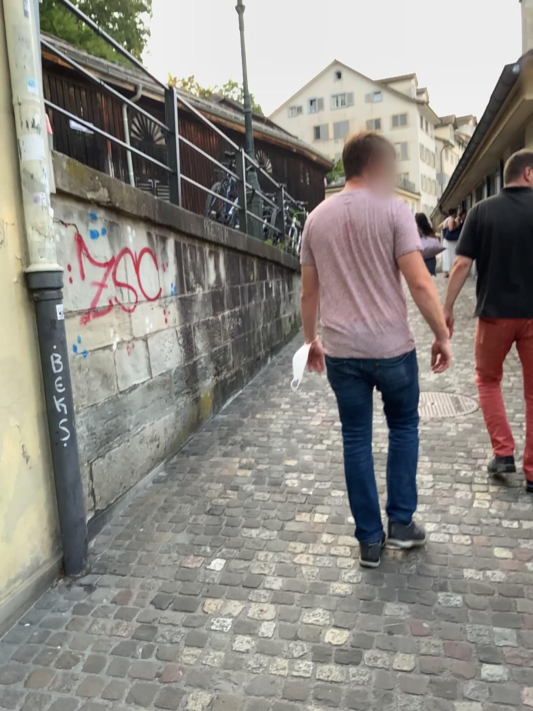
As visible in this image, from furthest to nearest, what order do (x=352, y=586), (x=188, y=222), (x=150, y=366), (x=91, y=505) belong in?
(x=188, y=222) → (x=150, y=366) → (x=91, y=505) → (x=352, y=586)

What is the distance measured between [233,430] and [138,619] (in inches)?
87.4

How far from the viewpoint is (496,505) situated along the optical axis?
3096 millimetres

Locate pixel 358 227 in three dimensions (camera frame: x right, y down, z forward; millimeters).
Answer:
(369, -511, 2426)

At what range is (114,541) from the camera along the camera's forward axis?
2.96 m

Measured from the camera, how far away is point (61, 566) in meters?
2.71

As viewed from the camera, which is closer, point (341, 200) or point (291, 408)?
point (341, 200)

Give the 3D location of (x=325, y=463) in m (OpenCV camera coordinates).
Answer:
(0.37, 0.71, 3.84)

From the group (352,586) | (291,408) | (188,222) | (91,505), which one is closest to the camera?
(352,586)

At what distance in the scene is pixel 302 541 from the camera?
9.45 ft

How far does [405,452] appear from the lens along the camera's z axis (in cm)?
261

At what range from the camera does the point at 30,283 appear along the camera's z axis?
8.19ft

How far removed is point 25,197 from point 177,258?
186cm

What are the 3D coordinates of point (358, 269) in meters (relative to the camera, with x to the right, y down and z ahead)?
(0.37, -0.34, 2.44)

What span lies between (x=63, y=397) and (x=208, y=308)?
241 cm

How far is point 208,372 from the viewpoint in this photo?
4.84 m

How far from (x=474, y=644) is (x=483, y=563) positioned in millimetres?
533

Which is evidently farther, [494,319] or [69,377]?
[494,319]

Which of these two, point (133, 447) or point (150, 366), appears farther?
point (150, 366)

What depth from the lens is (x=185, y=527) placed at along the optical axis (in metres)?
3.07

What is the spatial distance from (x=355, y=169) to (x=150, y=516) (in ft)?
6.75

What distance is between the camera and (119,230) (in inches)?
135

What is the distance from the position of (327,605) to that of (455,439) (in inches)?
80.0
